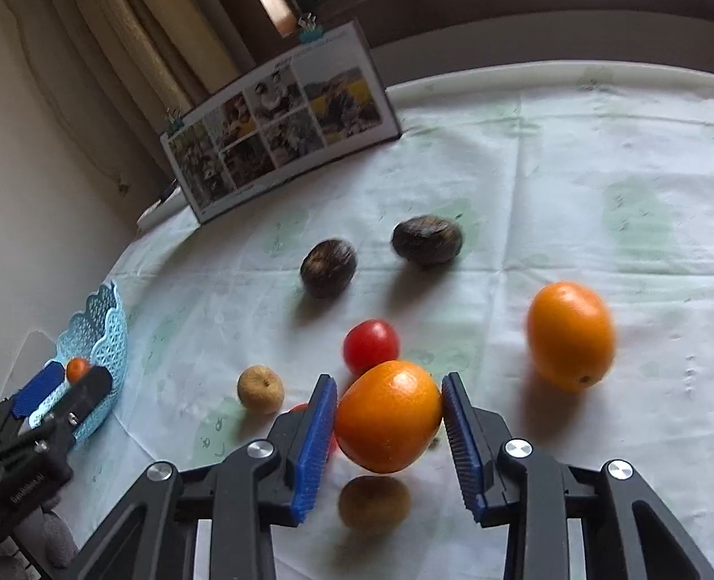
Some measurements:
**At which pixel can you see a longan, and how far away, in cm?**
(261, 389), 17 cm

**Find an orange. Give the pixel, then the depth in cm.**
(389, 416), 10 cm

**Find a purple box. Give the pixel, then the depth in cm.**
I can't answer that: there isn't a purple box in the photo.

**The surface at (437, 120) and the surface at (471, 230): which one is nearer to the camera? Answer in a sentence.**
From the camera's viewpoint, the closer of the surface at (437, 120) and the surface at (471, 230) is the surface at (471, 230).

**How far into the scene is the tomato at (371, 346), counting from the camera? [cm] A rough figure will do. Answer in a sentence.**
From the viewpoint of this photo, the tomato at (371, 346) is 16 cm away.

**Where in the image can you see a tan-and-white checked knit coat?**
I'd need a view that shows the tan-and-white checked knit coat, and this one doesn't.

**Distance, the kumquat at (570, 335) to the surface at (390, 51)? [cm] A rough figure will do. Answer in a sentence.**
The vector from the kumquat at (570, 335) to the surface at (390, 51) has a length of 70 cm.

